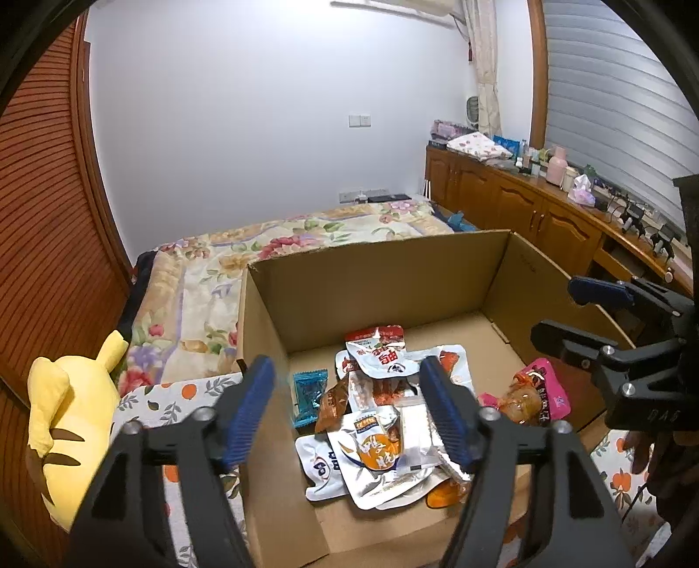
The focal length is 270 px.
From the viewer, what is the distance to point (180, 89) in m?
1.09

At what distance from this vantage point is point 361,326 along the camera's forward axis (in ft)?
0.99

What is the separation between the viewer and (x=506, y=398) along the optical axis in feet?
0.72

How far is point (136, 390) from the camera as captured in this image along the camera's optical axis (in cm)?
23.9

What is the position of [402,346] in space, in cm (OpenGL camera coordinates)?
(6.1, -6.2, -29.1)

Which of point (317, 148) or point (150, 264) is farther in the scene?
point (317, 148)

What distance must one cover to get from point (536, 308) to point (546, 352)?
17.3cm

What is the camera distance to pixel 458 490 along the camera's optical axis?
6.38 inches

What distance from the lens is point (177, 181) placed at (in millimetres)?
1469

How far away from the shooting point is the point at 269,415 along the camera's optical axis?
158mm

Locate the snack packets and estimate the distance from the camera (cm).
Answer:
(375, 438), 18.4 cm

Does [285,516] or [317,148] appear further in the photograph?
[317,148]

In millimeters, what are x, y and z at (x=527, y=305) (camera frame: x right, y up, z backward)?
(210, -18, -262)

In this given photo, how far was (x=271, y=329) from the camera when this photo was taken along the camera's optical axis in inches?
9.72

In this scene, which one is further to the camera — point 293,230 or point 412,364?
point 293,230

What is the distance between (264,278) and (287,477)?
0.17 meters

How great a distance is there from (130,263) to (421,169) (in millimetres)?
2515

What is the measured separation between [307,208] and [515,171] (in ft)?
4.91
